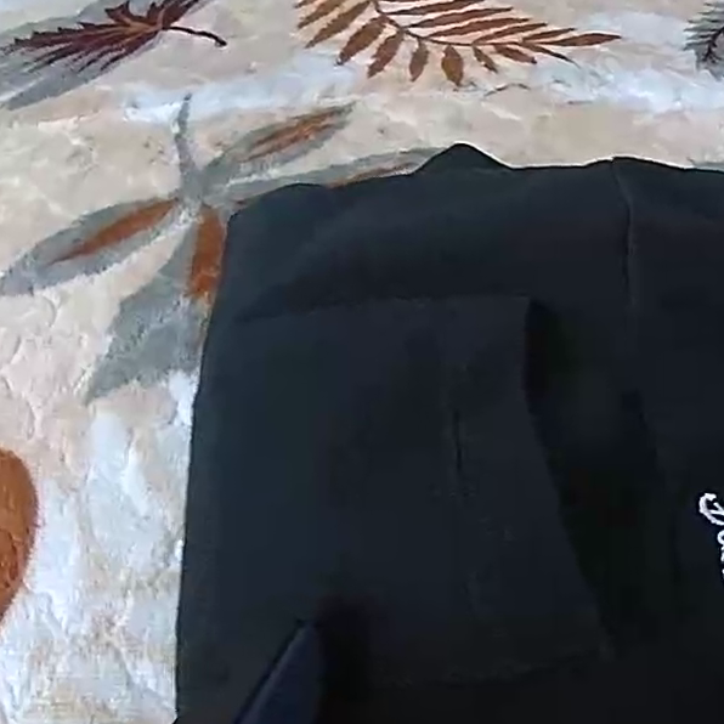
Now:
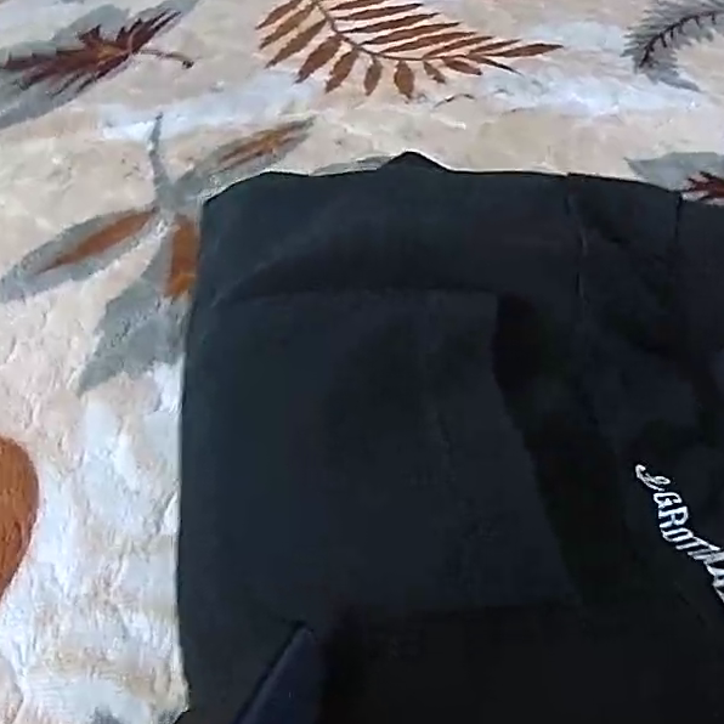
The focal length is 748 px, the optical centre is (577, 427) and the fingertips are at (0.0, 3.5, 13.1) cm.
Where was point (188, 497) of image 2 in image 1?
[192, 520]
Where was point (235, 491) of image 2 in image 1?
[246, 510]
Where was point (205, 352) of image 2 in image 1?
[220, 369]
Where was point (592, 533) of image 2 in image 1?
[630, 580]
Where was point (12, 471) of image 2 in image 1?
[11, 488]
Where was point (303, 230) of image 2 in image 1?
[343, 232]
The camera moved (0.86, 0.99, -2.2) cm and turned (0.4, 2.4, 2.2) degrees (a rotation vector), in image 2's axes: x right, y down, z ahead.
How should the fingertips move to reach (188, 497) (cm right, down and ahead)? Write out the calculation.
Match in image 1: (192, 520)
Lens distortion: too large to triangulate
Depth by eye ≈ 15.0 cm
Right of the camera ≈ -8.7 cm
Down from the camera ≈ 1.6 cm
From the fingertips = (right, down, depth) − fingertips = (-8.7, 1.6, 15.0) − (0.0, 3.5, 13.1) = (-8.7, -1.9, 1.9) cm
Between the fingers? no
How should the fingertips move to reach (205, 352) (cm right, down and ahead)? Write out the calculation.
Match in image 1: (220, 369)
Lens distortion: too large to triangulate
Depth by eye ≈ 16.3 cm
Right of the camera ≈ -8.9 cm
Down from the camera ≈ -1.8 cm
From the fingertips = (right, down, depth) − fingertips = (-8.9, -1.8, 16.3) − (0.0, 3.5, 13.1) = (-8.9, -5.3, 3.2) cm
Between the fingers? no
